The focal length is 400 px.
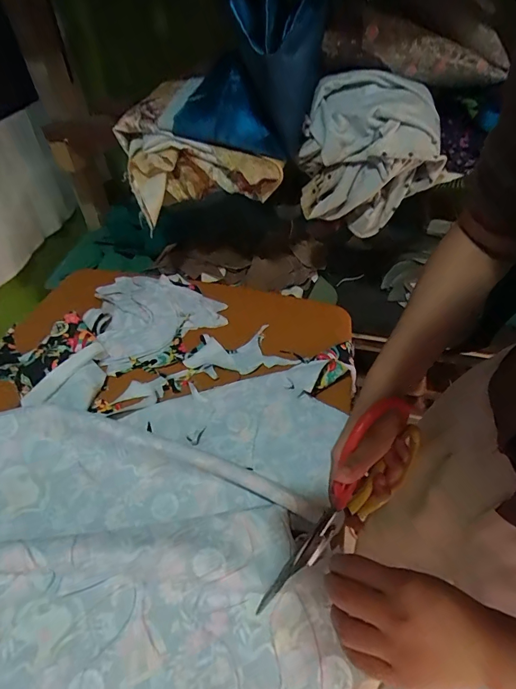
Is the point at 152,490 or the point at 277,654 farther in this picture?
the point at 152,490

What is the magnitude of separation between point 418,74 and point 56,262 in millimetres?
741

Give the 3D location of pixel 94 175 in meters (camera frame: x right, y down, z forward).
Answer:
(-0.318, -0.328, 0.782)

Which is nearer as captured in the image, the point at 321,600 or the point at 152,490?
the point at 321,600

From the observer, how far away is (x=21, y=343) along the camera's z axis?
55.9cm

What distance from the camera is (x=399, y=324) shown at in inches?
15.48

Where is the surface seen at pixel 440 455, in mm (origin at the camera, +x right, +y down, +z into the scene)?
(208, 127, 459)

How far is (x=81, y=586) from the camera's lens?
14.05 inches

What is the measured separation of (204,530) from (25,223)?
27.78 inches

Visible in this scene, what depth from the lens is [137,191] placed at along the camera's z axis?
0.59 m

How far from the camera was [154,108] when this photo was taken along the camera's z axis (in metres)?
0.57

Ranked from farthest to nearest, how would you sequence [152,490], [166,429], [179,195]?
[179,195], [166,429], [152,490]

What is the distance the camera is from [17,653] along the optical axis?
0.32 m

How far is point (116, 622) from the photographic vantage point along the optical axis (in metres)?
0.34

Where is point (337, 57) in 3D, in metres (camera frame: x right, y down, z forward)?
(0.106, -0.383, 0.538)

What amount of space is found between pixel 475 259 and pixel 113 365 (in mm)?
437

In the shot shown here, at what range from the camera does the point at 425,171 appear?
0.55 m

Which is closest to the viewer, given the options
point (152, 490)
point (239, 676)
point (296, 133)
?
point (239, 676)

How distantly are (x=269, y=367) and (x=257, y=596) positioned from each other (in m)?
0.26

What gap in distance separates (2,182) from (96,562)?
0.67 metres

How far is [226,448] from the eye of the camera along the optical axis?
442 millimetres

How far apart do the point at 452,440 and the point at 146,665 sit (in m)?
0.36

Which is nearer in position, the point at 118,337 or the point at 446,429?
the point at 446,429
